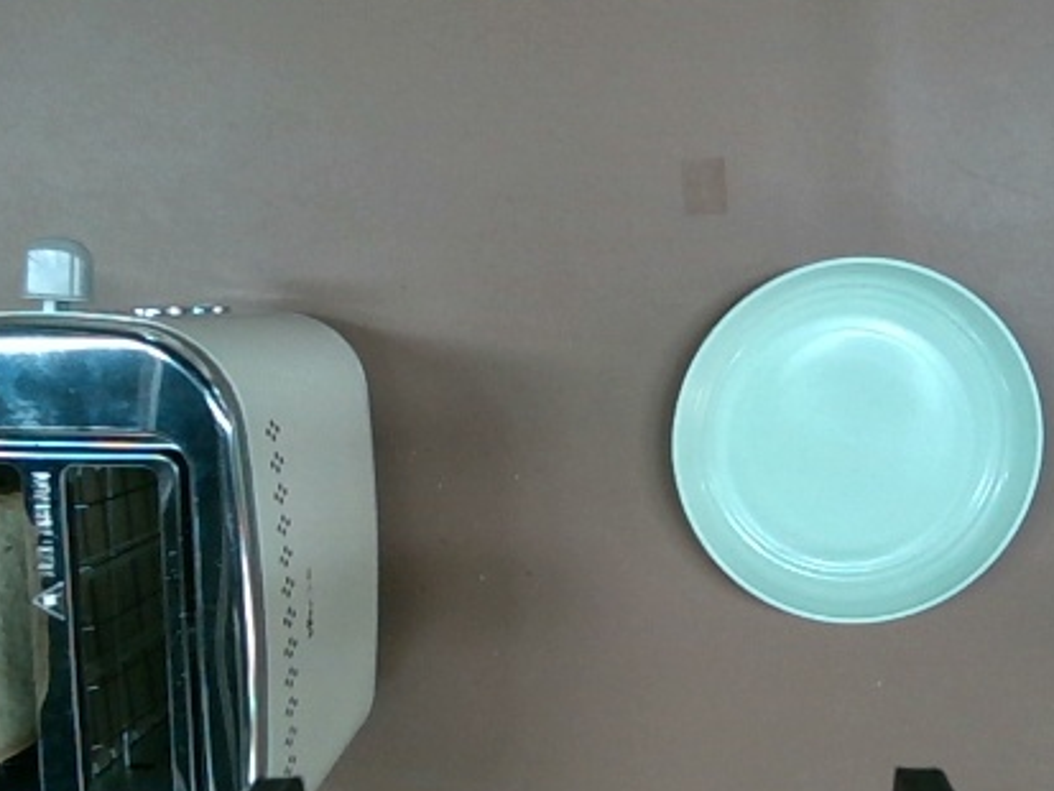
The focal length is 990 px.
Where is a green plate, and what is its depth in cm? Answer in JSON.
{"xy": [856, 424], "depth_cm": 54.4}
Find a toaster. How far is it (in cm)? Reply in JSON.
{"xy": [182, 447], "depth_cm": 36.5}
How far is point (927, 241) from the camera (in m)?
0.538
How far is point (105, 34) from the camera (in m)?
0.519
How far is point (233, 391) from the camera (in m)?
0.375
